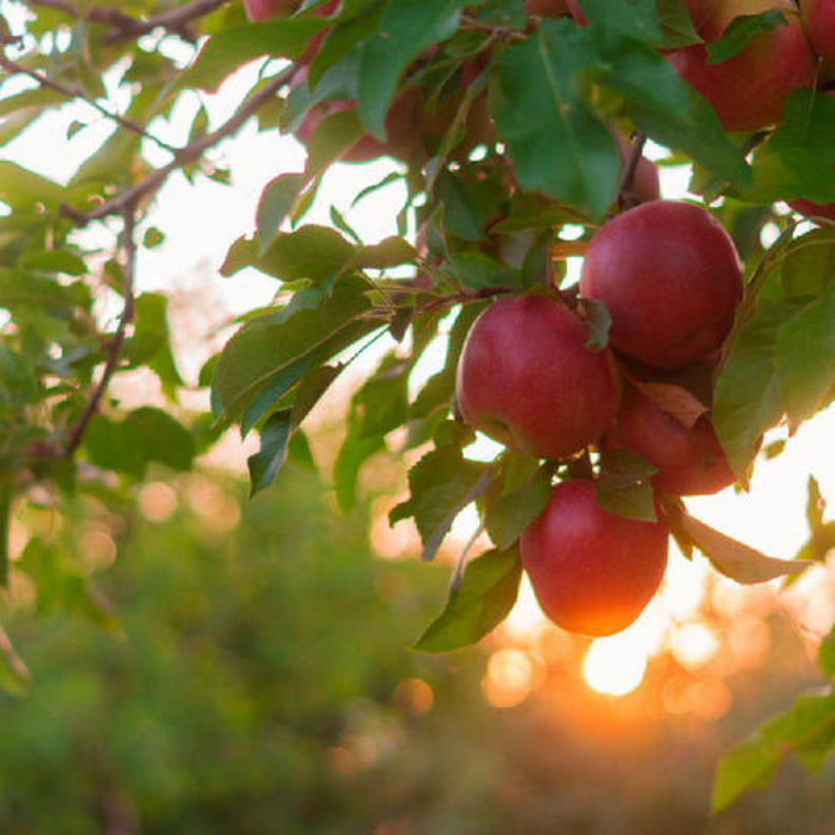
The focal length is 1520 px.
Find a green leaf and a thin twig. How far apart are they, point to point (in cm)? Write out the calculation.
Green leaf: pixel (555, 118), depth ≈ 57.1 cm
Thin twig: pixel (116, 336), depth ≈ 100.3 cm
Offset across the image ≈ 25.7 cm
Depth offset = 100.3 - 57.1 = 43.2 cm
Straight-line distance = √(offset across the image² + depth offset²) = √(25.7² + 43.2²) = 50.3 cm
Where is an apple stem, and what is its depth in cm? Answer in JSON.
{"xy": [630, 168], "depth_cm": 76.5}
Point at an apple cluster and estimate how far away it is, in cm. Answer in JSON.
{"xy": [610, 398], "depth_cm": 70.8}
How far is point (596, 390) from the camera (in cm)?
70.0
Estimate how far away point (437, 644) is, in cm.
75.1
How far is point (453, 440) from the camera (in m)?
0.77
